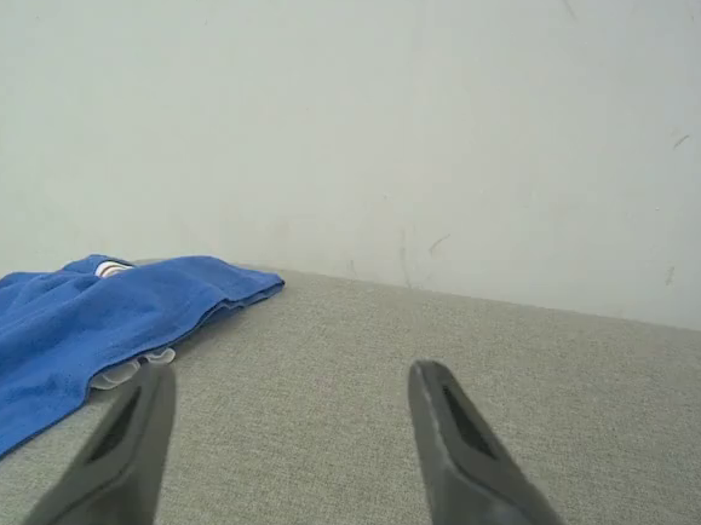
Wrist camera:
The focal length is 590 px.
Where along the depth axis is the garment @ (27, 369), counting from the camera in meters? -> I'd say 0.349 m.
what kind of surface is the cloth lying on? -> a grey fabric-like surface
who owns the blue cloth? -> can't tell from the photo
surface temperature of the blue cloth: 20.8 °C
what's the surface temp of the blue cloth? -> The blue cloth's surface temperature is 20.8 °C.
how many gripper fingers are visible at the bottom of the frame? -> two
